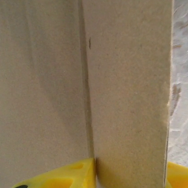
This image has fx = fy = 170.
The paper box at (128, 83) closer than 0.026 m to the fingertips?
No.
